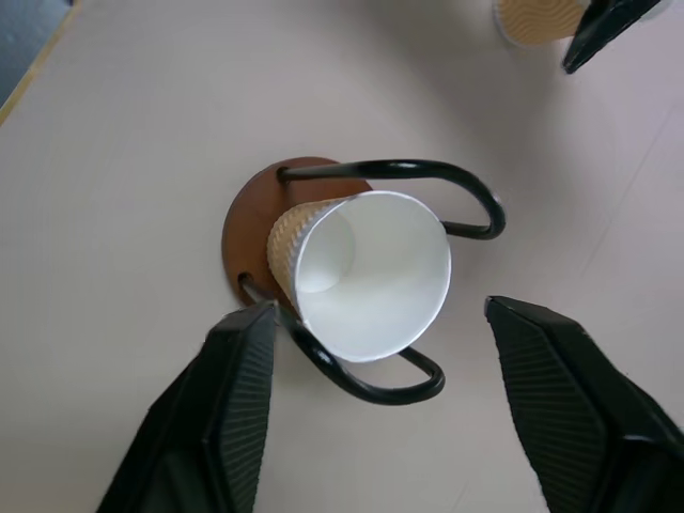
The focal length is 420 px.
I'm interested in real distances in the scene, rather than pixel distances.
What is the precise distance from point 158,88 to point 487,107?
0.217m

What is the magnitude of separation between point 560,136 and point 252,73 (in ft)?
0.831

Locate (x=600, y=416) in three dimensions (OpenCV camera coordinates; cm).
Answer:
(3.9, 2.4, 6.2)

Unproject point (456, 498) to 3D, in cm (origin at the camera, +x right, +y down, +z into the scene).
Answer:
(10.5, 21.0, 36.2)

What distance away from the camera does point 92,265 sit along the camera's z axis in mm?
213

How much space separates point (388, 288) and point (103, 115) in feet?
0.540

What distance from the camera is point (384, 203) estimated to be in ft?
0.642

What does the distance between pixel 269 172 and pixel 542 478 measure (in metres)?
0.202

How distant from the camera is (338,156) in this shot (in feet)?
0.855

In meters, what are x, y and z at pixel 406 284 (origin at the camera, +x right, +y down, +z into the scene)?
(0.035, 0.014, 0.210)

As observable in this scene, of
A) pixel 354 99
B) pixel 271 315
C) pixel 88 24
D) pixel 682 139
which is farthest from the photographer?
pixel 682 139

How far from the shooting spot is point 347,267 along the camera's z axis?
257mm

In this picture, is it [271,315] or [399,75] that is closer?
[271,315]

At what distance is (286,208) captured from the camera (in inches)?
9.86

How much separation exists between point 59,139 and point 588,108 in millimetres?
377

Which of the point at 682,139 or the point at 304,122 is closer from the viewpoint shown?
the point at 304,122

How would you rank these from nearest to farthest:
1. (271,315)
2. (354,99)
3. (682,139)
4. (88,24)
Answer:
1. (271,315)
2. (88,24)
3. (354,99)
4. (682,139)

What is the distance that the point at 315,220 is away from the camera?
0.170 m

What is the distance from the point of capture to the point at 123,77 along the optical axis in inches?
7.95

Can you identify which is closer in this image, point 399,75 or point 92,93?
point 92,93

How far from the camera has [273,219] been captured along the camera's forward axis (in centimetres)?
24.9

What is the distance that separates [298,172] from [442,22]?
0.492 feet

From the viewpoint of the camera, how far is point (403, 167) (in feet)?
0.522
